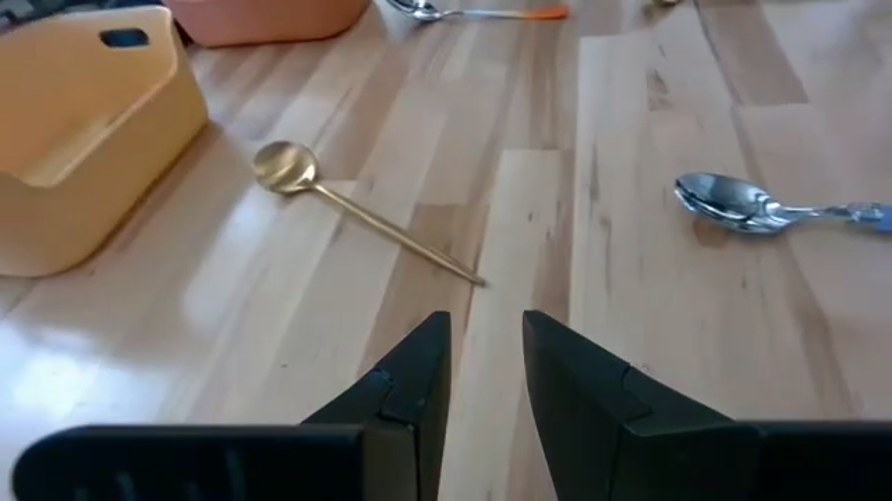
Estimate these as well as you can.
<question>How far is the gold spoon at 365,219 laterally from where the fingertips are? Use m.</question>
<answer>left by 0.059</answer>
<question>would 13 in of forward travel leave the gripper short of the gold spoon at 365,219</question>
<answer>no</answer>
